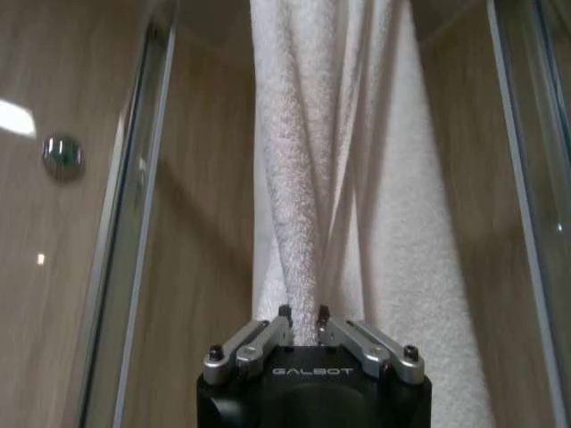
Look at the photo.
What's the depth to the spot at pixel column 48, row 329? 46.8 cm, roughly.
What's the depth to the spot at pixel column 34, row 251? 47.4 cm, roughly.
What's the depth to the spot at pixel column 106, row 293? 40.0 cm, roughly.
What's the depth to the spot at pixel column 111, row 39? 55.9 cm, roughly.
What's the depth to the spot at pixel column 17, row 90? 48.3 cm, roughly.
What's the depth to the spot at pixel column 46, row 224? 48.4 cm, roughly.
